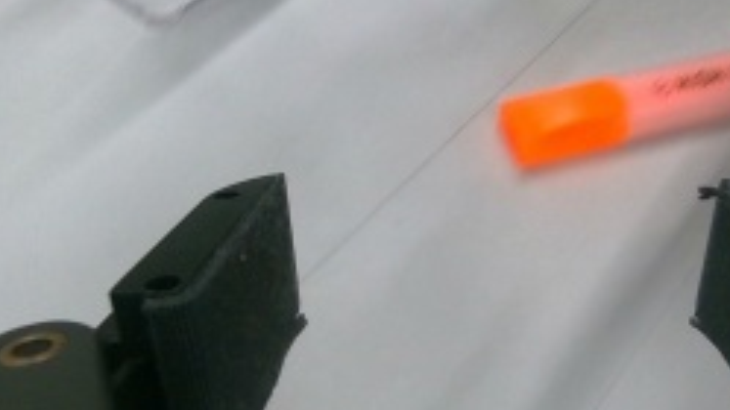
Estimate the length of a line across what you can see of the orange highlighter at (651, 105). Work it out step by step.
Physical span ≈ 2.3 cm
Edge pixels: (643, 71), (659, 133)
Apparent span = √((659 − 643)² + (133 − 71)²) = 64 px
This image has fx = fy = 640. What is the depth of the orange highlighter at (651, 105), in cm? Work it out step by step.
Depth = focal length × physical span / apparent span = 640 × 2.3 / 64 = 23.0 cm
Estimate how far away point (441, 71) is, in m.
0.24
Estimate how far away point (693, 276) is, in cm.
20.9
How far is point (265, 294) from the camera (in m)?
0.09
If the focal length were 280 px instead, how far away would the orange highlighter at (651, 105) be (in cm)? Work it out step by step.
Depth = focal length × physical span / apparent span = 280 × 2.3 / 64 = 10.1 cm
